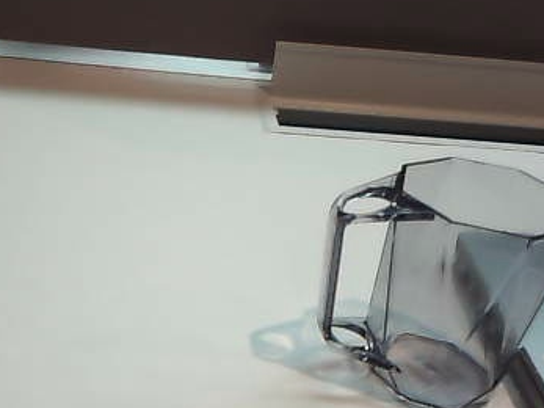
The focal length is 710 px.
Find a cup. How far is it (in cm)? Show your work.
Pixel: (482, 236)
Opposite edges: (331, 214), (531, 322)
Size in the image = sqrt((531 - 331)^2 + (322 - 214)^2) = 227 px
True size ≈ 10.0 cm
Depth = focal length * true size / size in the image = 710 * 10.0 / 227 = 31.3 cm
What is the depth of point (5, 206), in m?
0.481
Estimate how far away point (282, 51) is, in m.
0.713
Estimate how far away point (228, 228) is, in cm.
48.3
